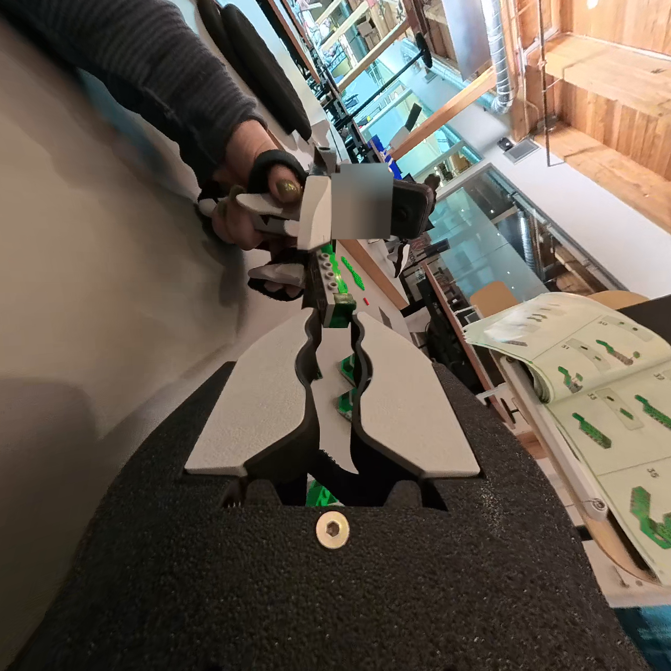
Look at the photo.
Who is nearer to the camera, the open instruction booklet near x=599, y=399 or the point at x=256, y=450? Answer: The point at x=256, y=450
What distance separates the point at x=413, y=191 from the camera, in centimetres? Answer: 23.6 cm
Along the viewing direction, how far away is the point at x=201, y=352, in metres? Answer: 0.174 m
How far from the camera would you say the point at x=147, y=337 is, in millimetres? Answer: 149 mm
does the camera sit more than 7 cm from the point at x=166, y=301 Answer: Yes
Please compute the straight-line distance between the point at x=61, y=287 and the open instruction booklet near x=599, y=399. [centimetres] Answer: 53.6 cm
